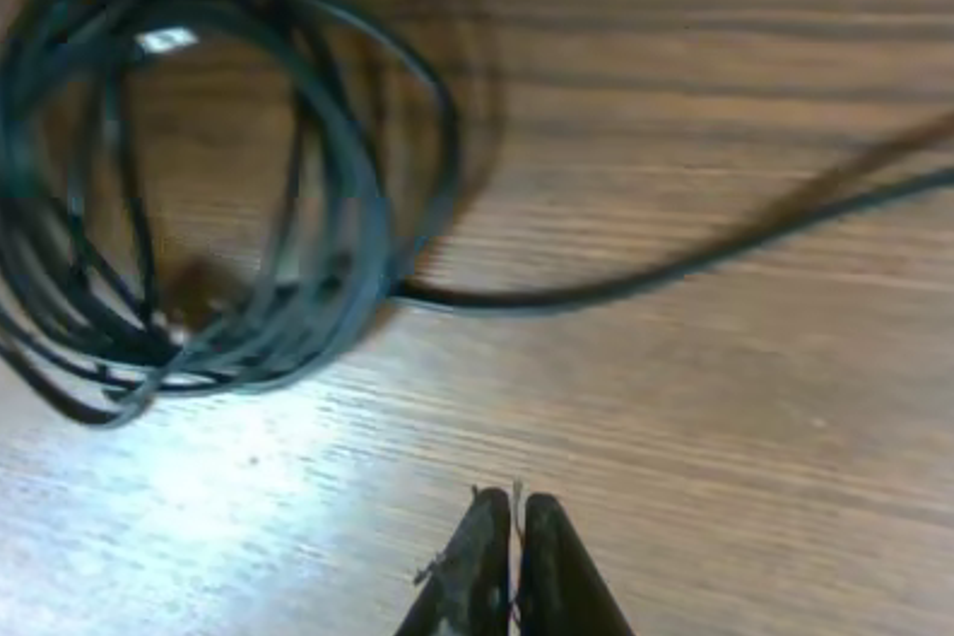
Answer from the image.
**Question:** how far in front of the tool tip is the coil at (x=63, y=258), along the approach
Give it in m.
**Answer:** Something like 0.123 meters.

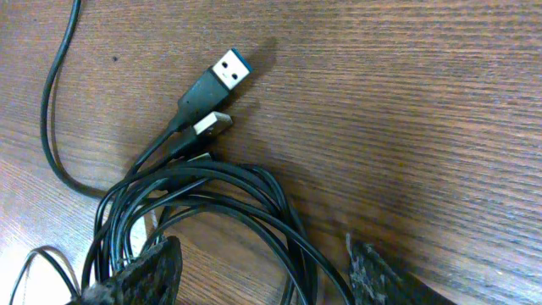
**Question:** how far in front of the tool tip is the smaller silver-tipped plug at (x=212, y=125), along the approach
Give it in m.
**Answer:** Something like 0.041 meters.

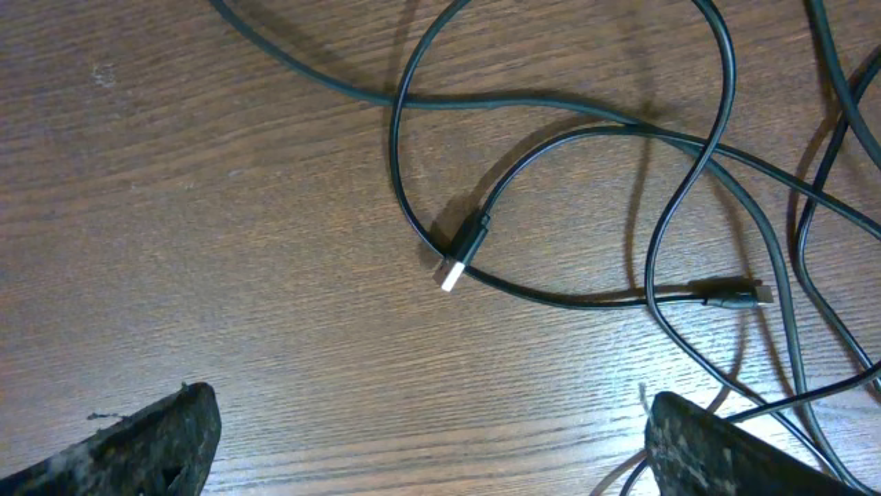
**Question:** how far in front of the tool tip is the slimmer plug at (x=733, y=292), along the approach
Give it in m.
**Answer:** Something like 0.093 meters.

